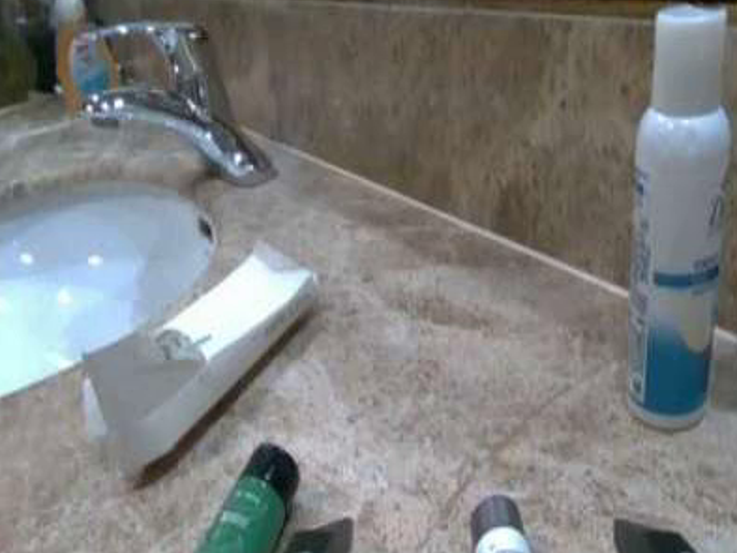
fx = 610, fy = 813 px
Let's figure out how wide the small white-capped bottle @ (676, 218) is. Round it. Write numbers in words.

four centimetres

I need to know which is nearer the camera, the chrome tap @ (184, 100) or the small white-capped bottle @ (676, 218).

the small white-capped bottle

